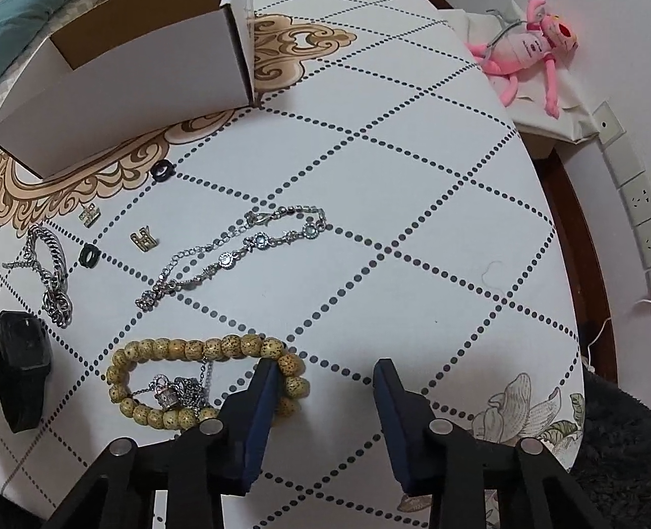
Let me know the depth of the open white cardboard box at pixel (126, 81). Answer in a sentence.
The open white cardboard box at pixel (126, 81) sits 0.119 m from the camera.

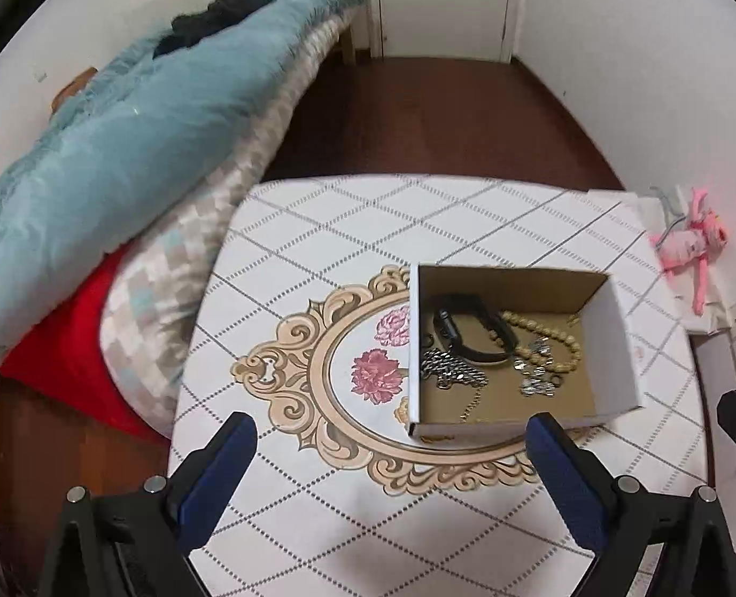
Let me know the depth of the white patterned table at pixel (332, 517). Answer in a sentence.
The white patterned table at pixel (332, 517) sits 0.214 m from the camera.

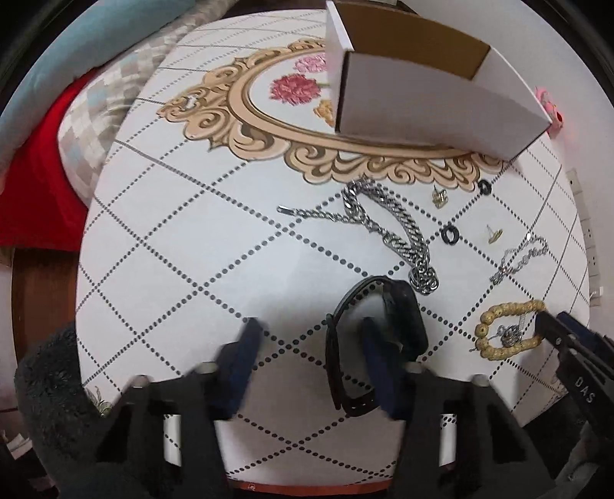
Let me know the depth of the open white cardboard box at pixel (429, 99). Answer in a sentence.
The open white cardboard box at pixel (429, 99) sits 0.110 m from the camera.

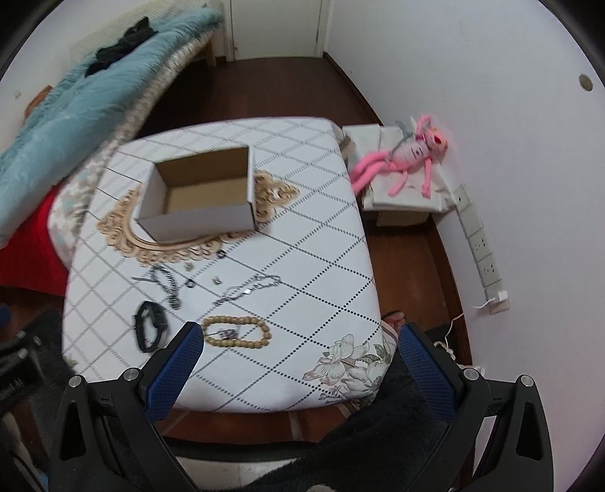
Let me know the depth of the table at pixel (321, 246). Answer in a sentence.
The table at pixel (321, 246) sits 0.346 m from the camera.

